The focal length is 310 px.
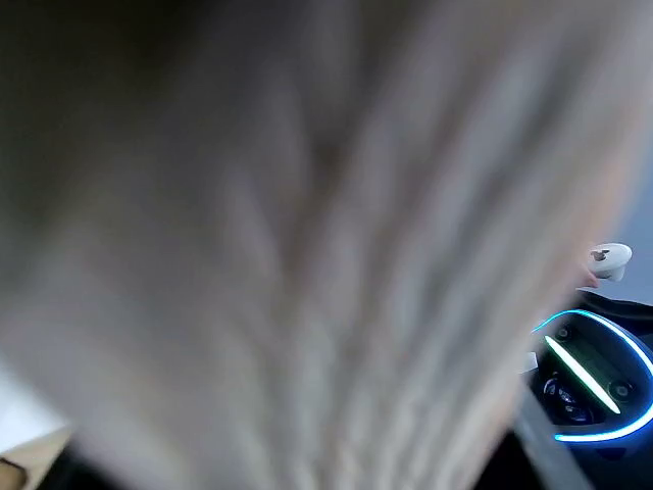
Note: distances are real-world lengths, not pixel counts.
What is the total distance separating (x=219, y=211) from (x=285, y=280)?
0.73 inches

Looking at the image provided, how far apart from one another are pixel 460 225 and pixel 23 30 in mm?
105

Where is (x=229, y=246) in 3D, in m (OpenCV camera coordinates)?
(-0.019, -0.003, 0.061)

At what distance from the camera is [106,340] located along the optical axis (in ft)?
0.186

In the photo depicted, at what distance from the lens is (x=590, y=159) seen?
0.076 metres

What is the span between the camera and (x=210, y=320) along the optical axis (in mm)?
64

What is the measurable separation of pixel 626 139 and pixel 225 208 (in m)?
0.092

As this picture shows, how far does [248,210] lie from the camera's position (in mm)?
61

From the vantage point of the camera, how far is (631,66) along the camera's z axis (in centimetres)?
6.1

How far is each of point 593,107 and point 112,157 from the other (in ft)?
0.316

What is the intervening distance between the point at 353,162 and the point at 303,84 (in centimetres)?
1.7

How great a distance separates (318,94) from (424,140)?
0.074ft

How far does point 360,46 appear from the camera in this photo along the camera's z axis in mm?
55

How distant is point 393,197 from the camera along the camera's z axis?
0.063 m

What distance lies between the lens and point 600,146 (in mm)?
69

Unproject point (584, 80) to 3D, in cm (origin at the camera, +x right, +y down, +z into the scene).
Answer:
(5.2, -3.6, 6.2)

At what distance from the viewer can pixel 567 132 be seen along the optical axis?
0.232ft

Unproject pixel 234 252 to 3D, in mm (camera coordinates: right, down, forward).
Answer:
(-18, -2, 61)
